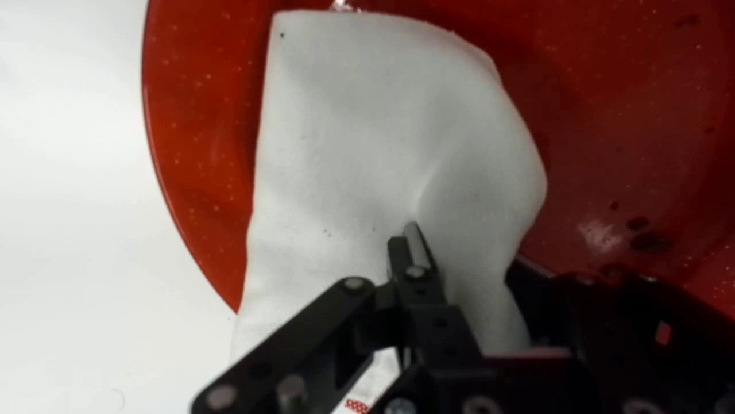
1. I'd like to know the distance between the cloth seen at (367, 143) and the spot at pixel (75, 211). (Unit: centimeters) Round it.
18
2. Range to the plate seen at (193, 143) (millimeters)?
170
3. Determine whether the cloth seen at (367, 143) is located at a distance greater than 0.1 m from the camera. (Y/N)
Y
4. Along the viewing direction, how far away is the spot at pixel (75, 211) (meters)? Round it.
0.23
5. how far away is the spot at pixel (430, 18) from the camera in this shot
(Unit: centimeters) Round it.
16
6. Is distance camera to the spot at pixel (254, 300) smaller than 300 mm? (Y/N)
Y
